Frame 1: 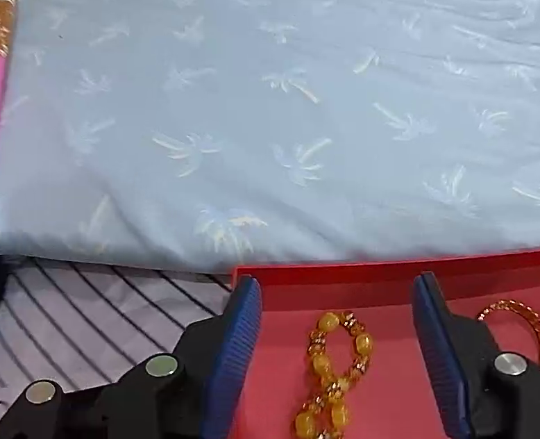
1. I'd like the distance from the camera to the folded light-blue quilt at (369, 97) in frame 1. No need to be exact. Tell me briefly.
Around 341 millimetres.
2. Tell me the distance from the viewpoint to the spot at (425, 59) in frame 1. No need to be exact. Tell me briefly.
Maybe 384 millimetres.
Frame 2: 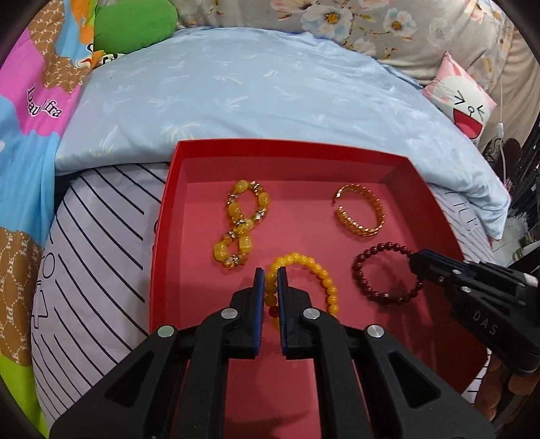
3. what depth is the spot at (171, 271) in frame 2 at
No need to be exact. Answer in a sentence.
I'd estimate 121 millimetres.
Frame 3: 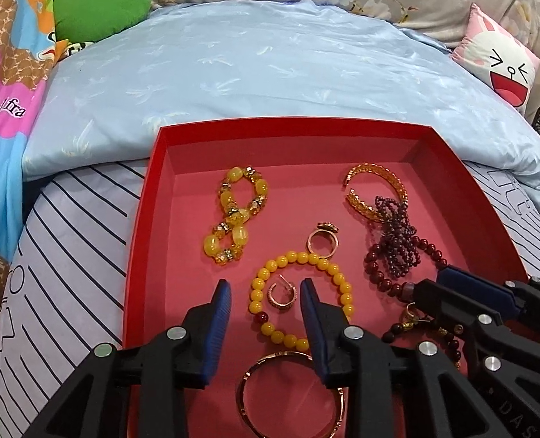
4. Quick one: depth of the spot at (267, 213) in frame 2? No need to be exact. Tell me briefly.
Estimated at 181 millimetres.
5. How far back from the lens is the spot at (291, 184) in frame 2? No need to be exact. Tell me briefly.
Depth: 203 millimetres.
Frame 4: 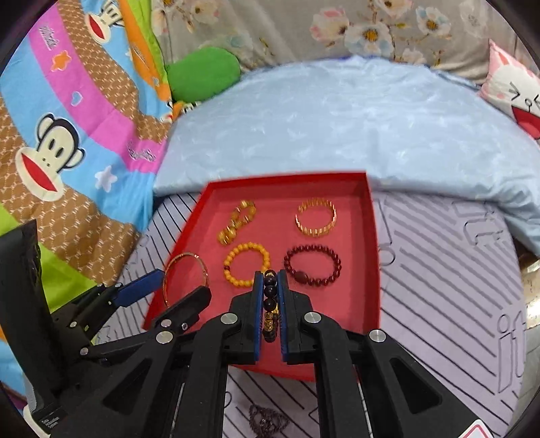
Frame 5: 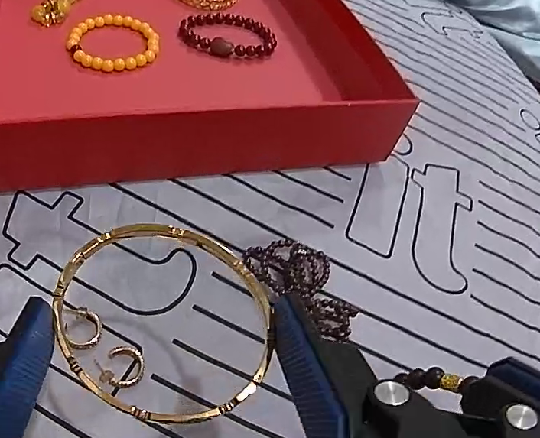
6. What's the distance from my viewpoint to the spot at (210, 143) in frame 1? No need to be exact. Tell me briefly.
296 millimetres from the camera.
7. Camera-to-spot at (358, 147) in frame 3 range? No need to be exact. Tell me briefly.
Roughly 205 millimetres from the viewpoint.
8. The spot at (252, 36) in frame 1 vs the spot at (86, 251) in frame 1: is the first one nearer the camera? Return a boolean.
false
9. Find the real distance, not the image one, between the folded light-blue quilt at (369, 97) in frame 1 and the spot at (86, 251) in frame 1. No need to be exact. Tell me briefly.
About 251 millimetres.
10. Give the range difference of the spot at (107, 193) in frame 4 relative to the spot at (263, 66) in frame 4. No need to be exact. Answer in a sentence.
My estimate is -427 millimetres.
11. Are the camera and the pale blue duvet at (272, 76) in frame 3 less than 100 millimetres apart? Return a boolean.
false
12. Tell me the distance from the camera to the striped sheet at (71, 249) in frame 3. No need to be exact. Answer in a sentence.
The depth is 153 millimetres.
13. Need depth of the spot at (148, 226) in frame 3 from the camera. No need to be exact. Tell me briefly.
Roughly 129 millimetres.
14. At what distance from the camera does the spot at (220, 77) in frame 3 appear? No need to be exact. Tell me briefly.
Roughly 246 millimetres.
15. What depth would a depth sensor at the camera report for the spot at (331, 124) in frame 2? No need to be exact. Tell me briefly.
Depth: 226 millimetres.
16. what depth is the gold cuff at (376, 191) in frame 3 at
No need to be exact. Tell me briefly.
About 204 millimetres from the camera.
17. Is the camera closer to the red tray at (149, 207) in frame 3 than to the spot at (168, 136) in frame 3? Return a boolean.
true
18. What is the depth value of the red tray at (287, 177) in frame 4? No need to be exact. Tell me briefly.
Close to 288 millimetres.
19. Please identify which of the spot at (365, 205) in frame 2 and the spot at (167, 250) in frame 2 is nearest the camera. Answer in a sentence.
The spot at (167, 250) in frame 2 is closest.
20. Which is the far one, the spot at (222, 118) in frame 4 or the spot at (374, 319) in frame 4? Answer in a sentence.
I'd go with the spot at (222, 118) in frame 4.
